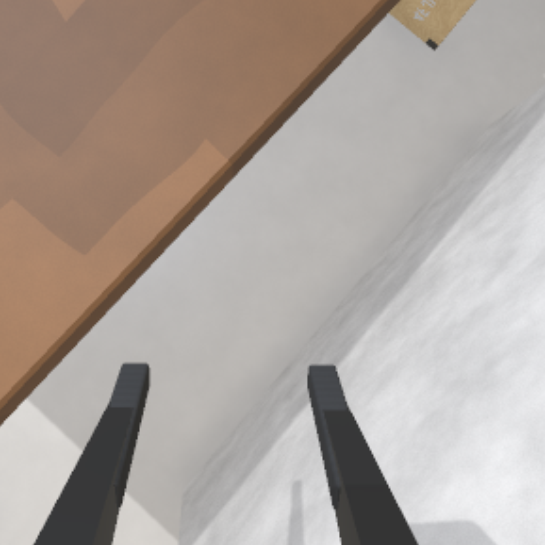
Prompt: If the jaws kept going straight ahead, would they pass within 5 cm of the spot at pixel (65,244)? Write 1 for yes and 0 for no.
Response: 0

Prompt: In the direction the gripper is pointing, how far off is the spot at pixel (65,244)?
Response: Around 2.6 in forward.

